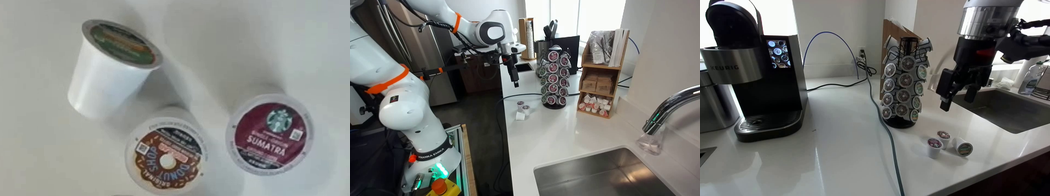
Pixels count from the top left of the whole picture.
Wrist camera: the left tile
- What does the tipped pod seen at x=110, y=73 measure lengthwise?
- 2.3 in
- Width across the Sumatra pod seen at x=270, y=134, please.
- 1.9 in
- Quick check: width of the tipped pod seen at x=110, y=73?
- 1.6 in
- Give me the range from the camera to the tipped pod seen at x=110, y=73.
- 11.0 in
